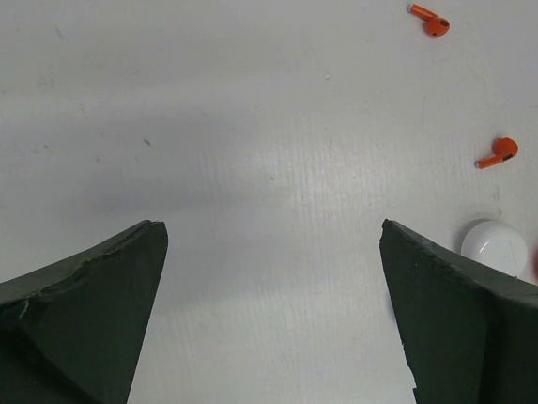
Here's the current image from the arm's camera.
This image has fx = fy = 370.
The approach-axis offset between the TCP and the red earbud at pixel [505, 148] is 119 millimeters.
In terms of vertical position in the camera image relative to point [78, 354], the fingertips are further up.
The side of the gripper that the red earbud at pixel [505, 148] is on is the right.
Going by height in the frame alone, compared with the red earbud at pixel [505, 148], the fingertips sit lower.
